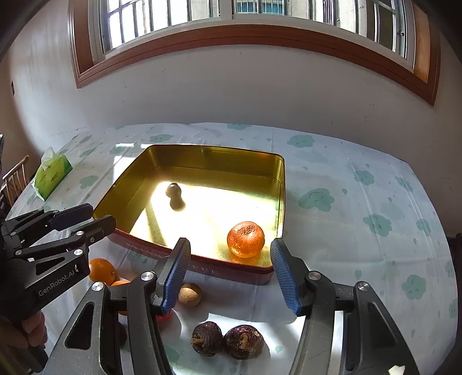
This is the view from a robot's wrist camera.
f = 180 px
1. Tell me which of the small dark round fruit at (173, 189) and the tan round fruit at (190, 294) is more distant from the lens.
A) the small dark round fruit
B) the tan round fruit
A) the small dark round fruit
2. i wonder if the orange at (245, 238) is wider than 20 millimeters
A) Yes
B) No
A) Yes
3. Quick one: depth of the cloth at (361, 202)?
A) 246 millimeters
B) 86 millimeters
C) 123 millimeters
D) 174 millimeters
A) 246 millimeters
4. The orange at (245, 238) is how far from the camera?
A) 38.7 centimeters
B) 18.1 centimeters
B) 18.1 centimeters
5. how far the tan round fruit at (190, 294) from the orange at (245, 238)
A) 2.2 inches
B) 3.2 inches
B) 3.2 inches
